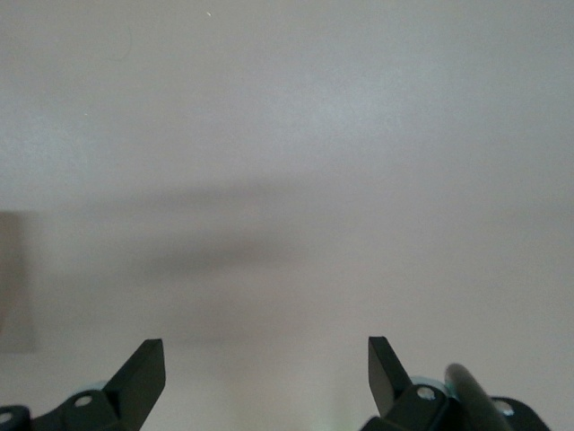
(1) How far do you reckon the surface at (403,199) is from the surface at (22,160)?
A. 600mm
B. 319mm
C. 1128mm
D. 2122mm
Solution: A
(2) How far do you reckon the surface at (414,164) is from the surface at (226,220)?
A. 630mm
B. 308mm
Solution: B
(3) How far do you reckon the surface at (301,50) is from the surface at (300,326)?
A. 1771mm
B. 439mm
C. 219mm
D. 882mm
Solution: B
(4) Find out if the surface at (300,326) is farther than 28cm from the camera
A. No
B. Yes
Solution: B
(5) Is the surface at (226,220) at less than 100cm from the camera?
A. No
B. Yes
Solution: B
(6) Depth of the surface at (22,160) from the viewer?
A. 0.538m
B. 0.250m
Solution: A
